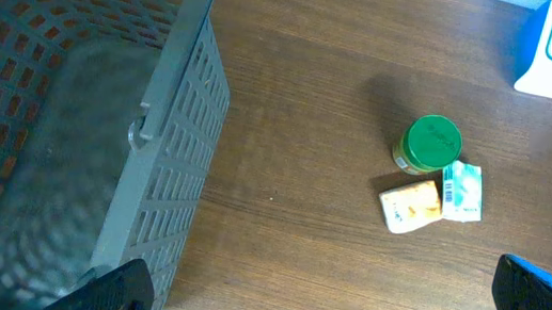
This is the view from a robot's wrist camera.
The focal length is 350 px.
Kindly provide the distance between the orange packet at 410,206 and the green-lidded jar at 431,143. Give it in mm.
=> 95 mm
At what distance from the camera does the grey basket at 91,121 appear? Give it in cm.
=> 47.6 cm
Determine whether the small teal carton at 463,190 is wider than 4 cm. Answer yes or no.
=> yes
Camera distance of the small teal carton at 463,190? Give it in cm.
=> 45.6 cm
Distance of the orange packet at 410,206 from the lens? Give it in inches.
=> 18.3 in
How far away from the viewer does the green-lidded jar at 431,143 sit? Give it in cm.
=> 42.1 cm
